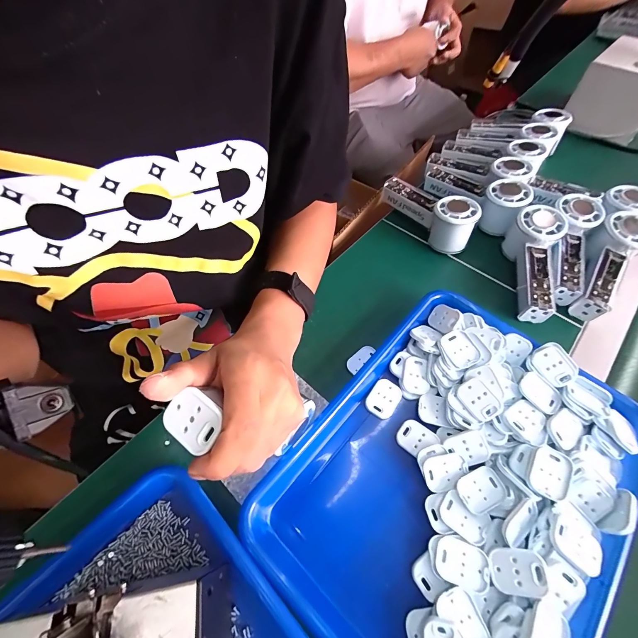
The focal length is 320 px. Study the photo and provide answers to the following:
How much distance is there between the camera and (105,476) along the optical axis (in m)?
0.303

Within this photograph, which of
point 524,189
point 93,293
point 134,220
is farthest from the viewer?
point 524,189

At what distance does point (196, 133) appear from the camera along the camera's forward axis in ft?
0.671

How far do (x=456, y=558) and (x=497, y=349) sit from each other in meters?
0.192

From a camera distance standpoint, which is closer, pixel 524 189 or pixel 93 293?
pixel 93 293

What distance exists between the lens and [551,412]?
0.992 feet

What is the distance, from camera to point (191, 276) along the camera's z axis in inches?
10.98

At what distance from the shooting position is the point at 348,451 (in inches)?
12.60

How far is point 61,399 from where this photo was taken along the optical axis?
0.191 meters

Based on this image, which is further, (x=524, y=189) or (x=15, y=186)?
(x=524, y=189)

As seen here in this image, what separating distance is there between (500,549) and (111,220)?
15.26 inches

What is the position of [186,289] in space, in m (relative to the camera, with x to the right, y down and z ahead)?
(-0.119, -0.027, 0.284)

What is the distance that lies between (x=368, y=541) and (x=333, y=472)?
6.3cm

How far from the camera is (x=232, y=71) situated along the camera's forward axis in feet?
0.633

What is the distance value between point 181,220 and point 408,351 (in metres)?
0.260

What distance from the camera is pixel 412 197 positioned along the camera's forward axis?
465mm

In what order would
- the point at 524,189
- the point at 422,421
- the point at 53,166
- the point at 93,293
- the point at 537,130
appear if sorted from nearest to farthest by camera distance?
the point at 53,166
the point at 93,293
the point at 422,421
the point at 524,189
the point at 537,130

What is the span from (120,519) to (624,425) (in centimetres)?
46.2

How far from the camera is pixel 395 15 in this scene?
2.507 ft

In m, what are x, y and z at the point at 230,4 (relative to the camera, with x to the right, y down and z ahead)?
(-0.049, -0.174, 0.175)

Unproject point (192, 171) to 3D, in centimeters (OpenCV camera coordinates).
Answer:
(-8.8, -10.3, 22.0)

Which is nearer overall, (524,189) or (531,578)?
(531,578)

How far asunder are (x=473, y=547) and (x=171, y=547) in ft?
0.828
